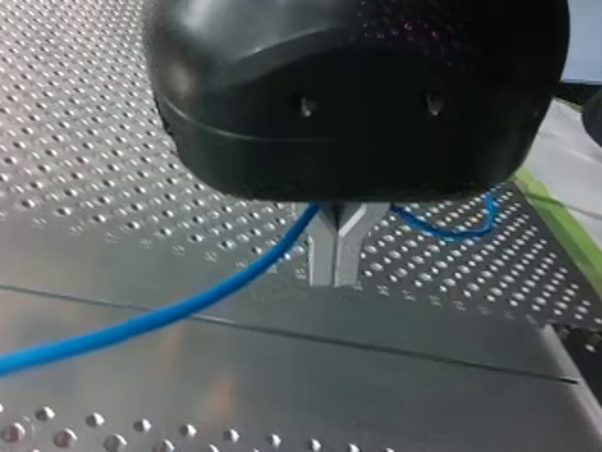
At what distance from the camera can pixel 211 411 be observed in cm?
26.5

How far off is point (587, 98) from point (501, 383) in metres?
0.894

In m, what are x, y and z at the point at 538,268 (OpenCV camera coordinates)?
(0.203, 0.036, 0.491)

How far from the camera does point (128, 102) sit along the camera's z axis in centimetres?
47.7

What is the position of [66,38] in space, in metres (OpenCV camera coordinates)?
(-0.217, -0.173, 0.535)

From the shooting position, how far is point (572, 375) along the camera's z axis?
1.258 ft

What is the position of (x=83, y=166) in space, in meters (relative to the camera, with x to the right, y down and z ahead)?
(-0.146, -0.040, 0.384)

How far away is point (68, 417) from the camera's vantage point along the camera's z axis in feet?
0.781

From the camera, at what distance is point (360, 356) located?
328 millimetres

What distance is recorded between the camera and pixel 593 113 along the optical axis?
3.340 ft

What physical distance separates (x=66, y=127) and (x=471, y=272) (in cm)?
32.2

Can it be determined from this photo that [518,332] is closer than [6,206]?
No

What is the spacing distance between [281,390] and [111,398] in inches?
3.26

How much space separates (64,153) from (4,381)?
7.49 inches

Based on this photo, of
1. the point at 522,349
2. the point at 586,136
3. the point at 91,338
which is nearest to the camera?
the point at 91,338

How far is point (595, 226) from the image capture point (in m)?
0.609

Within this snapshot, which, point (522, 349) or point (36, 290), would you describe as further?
point (522, 349)

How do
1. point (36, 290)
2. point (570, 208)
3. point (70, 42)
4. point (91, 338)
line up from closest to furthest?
point (91, 338), point (36, 290), point (70, 42), point (570, 208)

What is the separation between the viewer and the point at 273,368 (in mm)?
298

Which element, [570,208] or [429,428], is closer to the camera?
[429,428]

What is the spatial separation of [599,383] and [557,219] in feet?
0.802

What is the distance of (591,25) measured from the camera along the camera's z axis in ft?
3.819

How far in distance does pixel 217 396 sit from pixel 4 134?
9.45 inches
